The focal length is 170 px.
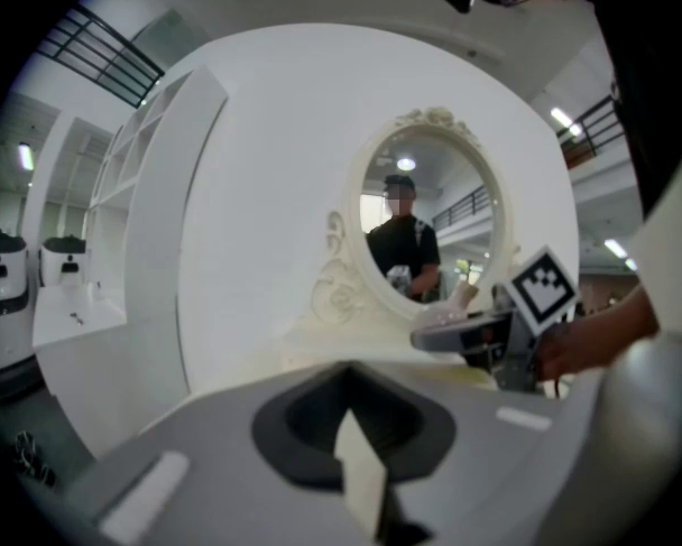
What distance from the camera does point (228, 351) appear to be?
0.528 m

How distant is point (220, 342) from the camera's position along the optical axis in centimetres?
53.5

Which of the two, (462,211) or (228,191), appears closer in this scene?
(462,211)

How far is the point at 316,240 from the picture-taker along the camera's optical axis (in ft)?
1.548

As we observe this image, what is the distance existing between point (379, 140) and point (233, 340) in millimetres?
807

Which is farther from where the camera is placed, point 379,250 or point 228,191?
point 228,191

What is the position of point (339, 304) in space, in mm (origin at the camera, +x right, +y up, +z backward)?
(-5, -83, -438)

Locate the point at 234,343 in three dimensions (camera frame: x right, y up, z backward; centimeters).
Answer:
(-38.1, -25.1, -52.3)

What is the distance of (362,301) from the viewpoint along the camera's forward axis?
43.9 cm

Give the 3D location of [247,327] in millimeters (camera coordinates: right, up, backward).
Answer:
(-316, -184, -513)

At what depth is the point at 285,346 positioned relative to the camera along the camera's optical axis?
47.1cm

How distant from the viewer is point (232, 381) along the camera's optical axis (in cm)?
52.4

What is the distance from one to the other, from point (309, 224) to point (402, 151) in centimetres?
37.9

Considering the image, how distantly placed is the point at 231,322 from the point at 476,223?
887 mm

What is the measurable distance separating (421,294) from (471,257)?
0.211 meters

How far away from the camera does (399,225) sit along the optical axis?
0.463 m

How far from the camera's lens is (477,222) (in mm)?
442

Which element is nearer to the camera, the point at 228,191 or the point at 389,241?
the point at 389,241

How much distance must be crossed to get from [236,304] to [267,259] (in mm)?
199

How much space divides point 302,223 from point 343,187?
15.7cm

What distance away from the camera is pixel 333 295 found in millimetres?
437
